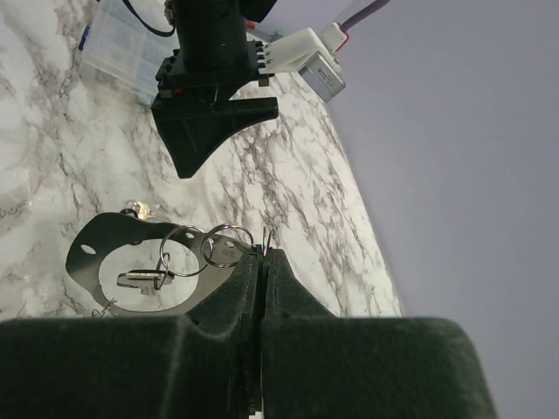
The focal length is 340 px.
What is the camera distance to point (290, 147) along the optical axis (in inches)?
28.85

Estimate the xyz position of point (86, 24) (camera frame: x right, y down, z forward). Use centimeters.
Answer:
(-29.3, -28.1, 50.5)

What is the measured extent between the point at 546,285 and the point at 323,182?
0.450 m

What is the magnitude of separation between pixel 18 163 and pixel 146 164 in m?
0.145

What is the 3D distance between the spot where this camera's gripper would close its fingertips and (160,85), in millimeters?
194

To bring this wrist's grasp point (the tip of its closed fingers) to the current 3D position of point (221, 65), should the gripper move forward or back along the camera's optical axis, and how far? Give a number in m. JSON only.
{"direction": "forward", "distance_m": 0.121}

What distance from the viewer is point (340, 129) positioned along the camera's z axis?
91.8cm

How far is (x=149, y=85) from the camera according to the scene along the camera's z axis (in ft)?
1.629

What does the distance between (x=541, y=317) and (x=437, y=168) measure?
13.07 inches

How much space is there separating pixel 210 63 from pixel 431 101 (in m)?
0.622

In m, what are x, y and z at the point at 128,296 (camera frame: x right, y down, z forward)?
(-0.172, 0.095, 0.382)

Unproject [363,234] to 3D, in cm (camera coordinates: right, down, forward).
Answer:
(18.6, 5.1, 78.2)

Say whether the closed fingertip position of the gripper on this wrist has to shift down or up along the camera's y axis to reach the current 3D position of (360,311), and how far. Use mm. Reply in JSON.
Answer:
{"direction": "down", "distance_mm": 170}

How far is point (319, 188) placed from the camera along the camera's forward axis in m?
0.740

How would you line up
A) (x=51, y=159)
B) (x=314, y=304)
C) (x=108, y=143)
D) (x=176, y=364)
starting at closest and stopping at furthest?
1. (x=176, y=364)
2. (x=314, y=304)
3. (x=51, y=159)
4. (x=108, y=143)

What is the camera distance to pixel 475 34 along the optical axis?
2.236 ft

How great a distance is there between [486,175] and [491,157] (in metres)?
0.036

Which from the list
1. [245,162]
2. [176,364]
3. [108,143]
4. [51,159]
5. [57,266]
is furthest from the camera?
[245,162]

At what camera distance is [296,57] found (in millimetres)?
275

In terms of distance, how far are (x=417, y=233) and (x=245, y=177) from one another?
1.345 feet

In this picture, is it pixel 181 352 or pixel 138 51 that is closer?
pixel 181 352

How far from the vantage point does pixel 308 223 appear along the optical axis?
661 millimetres

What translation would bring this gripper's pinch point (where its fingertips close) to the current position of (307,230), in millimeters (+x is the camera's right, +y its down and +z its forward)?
(55, 15, 503)

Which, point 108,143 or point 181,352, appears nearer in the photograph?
point 181,352

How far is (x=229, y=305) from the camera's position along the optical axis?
8.3 centimetres

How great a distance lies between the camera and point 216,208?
0.522 metres

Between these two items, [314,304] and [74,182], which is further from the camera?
[74,182]
